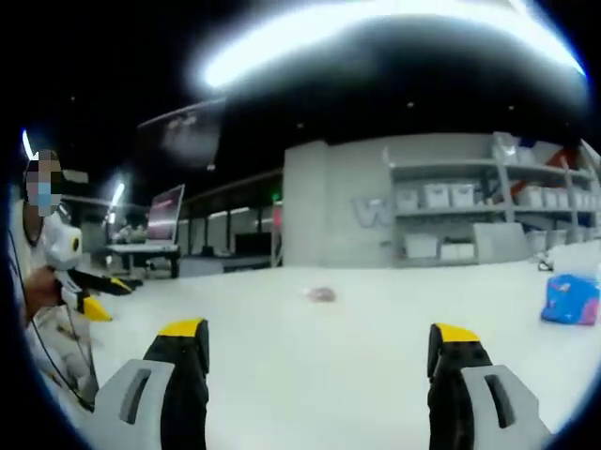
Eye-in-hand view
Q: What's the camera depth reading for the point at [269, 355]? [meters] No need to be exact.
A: Approximately 0.2 m.
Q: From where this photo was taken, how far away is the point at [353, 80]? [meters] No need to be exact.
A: I'd estimate 1.9 m.
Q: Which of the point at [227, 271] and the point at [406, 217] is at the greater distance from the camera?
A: the point at [406, 217]
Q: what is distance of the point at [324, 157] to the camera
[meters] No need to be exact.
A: Approximately 3.1 m.
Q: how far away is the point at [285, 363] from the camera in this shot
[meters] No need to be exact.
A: Approximately 0.2 m.
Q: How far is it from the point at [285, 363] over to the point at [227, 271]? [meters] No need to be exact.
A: Approximately 2.4 m.
